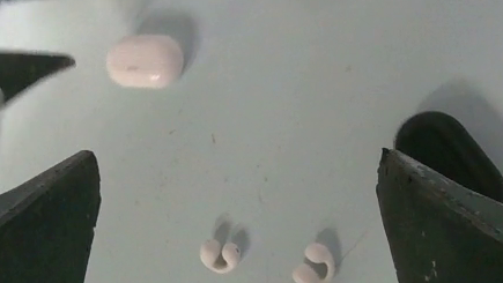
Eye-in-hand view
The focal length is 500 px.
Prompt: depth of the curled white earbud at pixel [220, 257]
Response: The curled white earbud at pixel [220, 257] sits about 13.5 inches away.

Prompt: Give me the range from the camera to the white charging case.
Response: I'd estimate 15.0 inches.

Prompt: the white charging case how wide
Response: The white charging case: about 1.6 inches.

